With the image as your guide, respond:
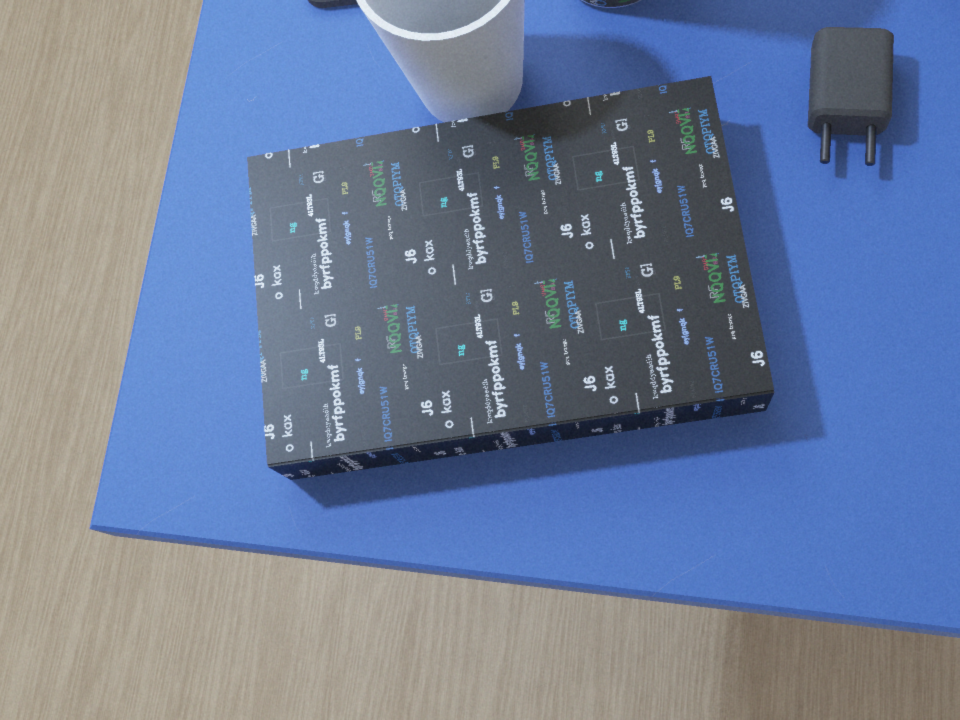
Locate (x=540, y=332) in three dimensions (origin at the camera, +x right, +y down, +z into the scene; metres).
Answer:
(0.025, -0.011, 0.466)

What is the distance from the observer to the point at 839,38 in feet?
1.624

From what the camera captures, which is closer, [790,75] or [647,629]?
[790,75]

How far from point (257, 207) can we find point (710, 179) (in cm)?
19.7

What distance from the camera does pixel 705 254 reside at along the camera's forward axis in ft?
1.527

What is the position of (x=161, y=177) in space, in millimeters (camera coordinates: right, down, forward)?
(-414, -237, 1466)

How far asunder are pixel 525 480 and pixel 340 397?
0.087 meters

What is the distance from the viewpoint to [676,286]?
1.520 ft

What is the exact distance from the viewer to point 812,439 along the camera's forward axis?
0.471 meters

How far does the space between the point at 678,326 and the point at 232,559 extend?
964 mm

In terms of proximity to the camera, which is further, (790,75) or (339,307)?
(790,75)

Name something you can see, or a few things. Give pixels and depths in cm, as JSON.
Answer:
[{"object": "book", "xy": [503, 283], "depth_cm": 47.4}]

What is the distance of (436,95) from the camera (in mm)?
499

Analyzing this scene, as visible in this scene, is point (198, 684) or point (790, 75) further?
point (198, 684)

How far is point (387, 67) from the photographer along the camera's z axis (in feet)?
1.796

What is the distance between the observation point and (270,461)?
467mm

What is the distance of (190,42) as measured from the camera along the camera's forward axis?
4.974ft

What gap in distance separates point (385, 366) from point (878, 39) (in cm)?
25.8
